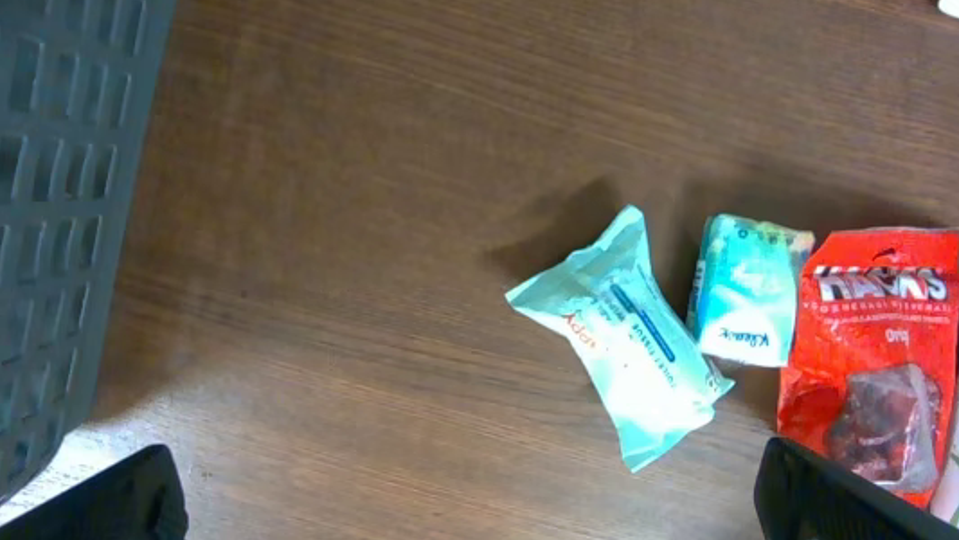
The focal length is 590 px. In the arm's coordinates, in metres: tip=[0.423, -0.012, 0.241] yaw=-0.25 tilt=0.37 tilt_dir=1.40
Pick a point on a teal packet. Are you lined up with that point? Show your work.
Teal packet: pixel (592, 299)
Going straight down, the gripper lands at: (485, 289)
Gap right in the image ≈ 0.057 m
Gap up in the image ≈ 0.001 m
Image right, in the arm's axes = (cos(yaw), sin(yaw)) = (cos(-0.25), sin(-0.25)) = (0.969, -0.247)
Image up, in the arm's axes = (-sin(yaw), cos(yaw)) = (0.247, 0.969)
Move = gap right · image right + gap up · image up = 0.057 · (0.969, -0.247) + 0.001 · (0.247, 0.969) = (0.055, -0.013) m
New position = tip + move = (0.423, -0.012) + (0.055, -0.013) = (0.478, -0.025) m
Distance to move = √(0.055² + (-0.013)²) = 0.057 m
Lined up (within 0.02 m)? 0.057 ≥ 0.02, so no
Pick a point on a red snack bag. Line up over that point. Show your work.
Red snack bag: pixel (869, 373)
Going straight down, the gripper lands at: (485, 289)
Gap right in the image ≈ 0.204 m
Gap up in the image ≈ -0.036 m
Image right, in the arm's axes = (cos(yaw), sin(yaw)) = (cos(-0.25), sin(-0.25)) = (0.969, -0.247)
Image up, in the arm's axes = (-sin(yaw), cos(yaw)) = (0.247, 0.969)
Move = gap right · image right + gap up · image up = 0.204 · (0.969, -0.247) + (-0.036) · (0.247, 0.969) = (0.189, -0.085) m
New position = tip + move = (0.423, -0.012) + (0.189, -0.085) = (0.612, -0.097) m
Distance to move = √(0.189² + (-0.085)²) = 0.207 m
Lined up before moving (within 0.02 m)? 0.207 ≥ 0.02, so no
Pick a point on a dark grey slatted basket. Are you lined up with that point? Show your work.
Dark grey slatted basket: pixel (33, 20)
Going straight down, the gripper lands at: (485, 289)
Gap right in the image ≈ -0.169 m
Gap up in the image ≈ 0.114 m
Image right, in the arm's axes = (cos(yaw), sin(yaw)) = (cos(-0.25), sin(-0.25)) = (0.969, -0.247)
Image up, in the arm's axes = (-sin(yaw), cos(yaw)) = (0.247, 0.969)
Move = gap right · image right + gap up · image up = -0.169 · (0.969, -0.247) + 0.114 · (0.247, 0.969) = (-0.136, 0.152) m
New position = tip + move = (0.423, -0.012) + (-0.136, 0.152) = (0.287, 0.140) m
Distance to move = √((-0.136)² + 0.152²) = 0.204 m
Lined up (within 0.02 m)? 0.204 ≥ 0.02, so no
